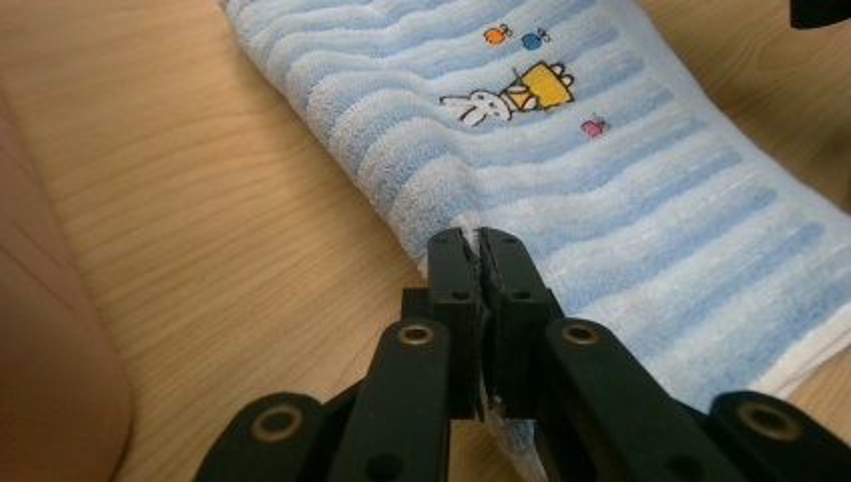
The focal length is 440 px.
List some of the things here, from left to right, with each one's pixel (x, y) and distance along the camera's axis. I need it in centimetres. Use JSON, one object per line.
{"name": "brown object", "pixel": [65, 408], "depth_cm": 8.7}
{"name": "brown object", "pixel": [227, 262], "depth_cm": 14.4}

